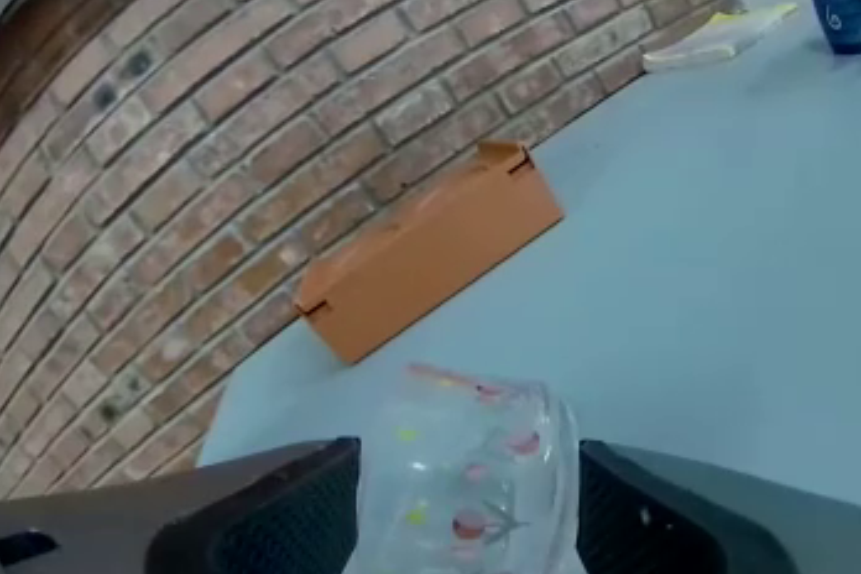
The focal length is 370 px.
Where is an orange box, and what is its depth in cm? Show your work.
Position in the image: (394, 273)
Edge pixels: (313, 327), (536, 171)
Size in the image = √((536 - 313)² + (327 - 171)²) = 272 px
True size ≈ 23.5 cm
Distance = focal length × true size / size in the image = 370 × 23.5 / 272 = 32.0 cm
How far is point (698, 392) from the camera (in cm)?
14.5
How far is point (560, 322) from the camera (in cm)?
23.3
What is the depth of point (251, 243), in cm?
50.5
